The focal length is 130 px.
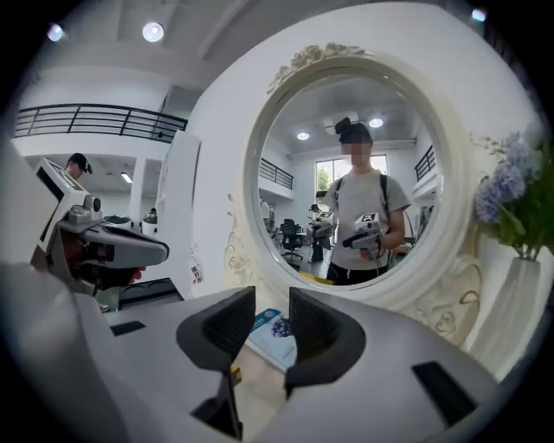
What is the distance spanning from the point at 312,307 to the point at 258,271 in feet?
0.899

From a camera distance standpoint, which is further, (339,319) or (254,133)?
(254,133)

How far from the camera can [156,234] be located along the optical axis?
1731mm

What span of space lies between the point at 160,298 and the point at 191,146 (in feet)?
4.294

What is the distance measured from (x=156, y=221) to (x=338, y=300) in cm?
260.5

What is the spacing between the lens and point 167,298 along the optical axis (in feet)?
1.045

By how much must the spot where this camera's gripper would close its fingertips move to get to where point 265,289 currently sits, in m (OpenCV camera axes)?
(-0.016, 0.125, 0.228)

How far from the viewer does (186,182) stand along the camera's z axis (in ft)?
3.419

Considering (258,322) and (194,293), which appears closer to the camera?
(258,322)

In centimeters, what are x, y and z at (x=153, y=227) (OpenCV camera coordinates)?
(-198.5, 6.1, 170.8)

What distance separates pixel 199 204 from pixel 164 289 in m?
0.763

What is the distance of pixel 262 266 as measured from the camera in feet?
1.049

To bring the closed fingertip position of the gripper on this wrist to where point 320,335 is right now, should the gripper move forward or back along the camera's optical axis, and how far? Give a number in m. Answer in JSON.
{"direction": "back", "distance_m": 0.039}

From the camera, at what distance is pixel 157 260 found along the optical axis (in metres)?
0.131

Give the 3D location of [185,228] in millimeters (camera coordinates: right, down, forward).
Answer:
(-805, 42, 1063)

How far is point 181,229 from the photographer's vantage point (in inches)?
40.59

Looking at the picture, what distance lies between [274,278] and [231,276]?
0.199m

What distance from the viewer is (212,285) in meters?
0.413

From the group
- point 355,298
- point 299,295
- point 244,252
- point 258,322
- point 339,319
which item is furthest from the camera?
point 244,252

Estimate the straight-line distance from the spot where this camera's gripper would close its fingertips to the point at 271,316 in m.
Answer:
0.247

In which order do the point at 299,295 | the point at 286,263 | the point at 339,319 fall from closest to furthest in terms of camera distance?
the point at 339,319 < the point at 299,295 < the point at 286,263

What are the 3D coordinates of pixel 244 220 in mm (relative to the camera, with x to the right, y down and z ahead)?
(-83, -11, 364)

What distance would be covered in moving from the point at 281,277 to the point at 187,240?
3.722 feet

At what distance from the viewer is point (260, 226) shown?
0.382 meters

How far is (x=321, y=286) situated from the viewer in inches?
10.23

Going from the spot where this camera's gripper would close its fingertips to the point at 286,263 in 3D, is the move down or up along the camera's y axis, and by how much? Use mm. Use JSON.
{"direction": "down", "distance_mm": 52}

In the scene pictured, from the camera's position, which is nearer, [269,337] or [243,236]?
[269,337]
